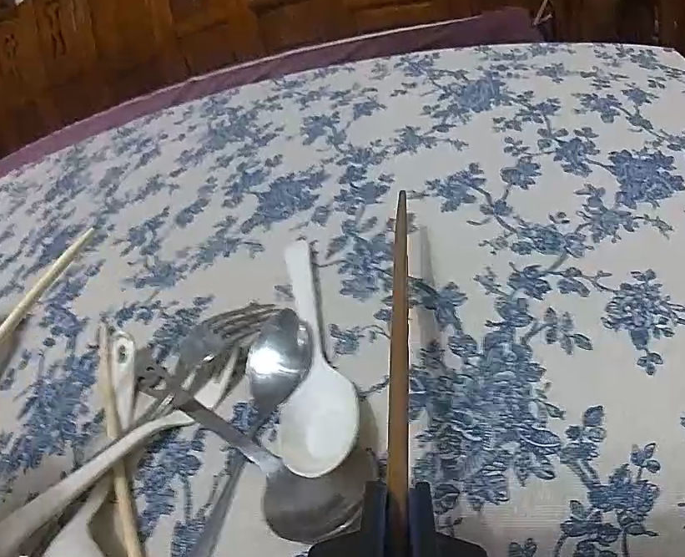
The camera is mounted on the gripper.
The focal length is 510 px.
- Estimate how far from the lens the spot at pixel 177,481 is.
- 0.197 m
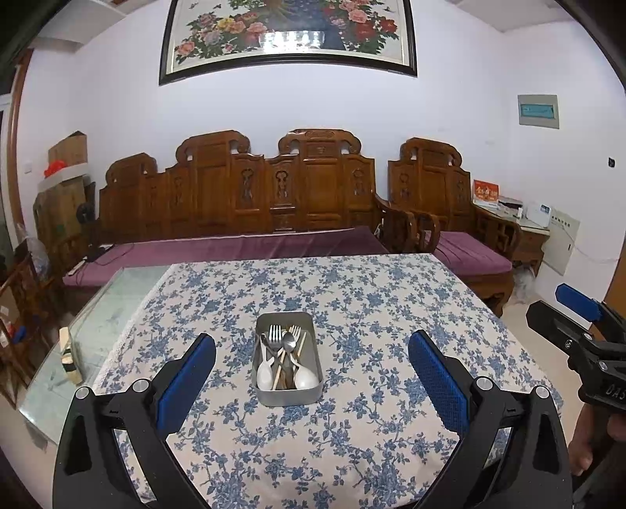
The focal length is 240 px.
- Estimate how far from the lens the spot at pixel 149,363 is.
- 0.422 m
